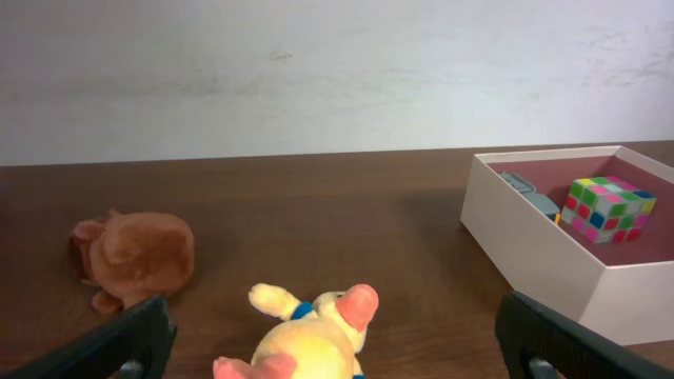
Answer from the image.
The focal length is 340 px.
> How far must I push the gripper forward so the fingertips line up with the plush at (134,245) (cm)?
16.7 cm
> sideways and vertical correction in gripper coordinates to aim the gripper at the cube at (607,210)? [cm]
right 29.0 cm, then down 10.8 cm
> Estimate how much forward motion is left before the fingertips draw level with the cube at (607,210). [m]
0.249 m
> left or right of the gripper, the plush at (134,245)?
left
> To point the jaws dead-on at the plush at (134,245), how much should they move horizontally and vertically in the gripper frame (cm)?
left 17.3 cm, then down 9.7 cm
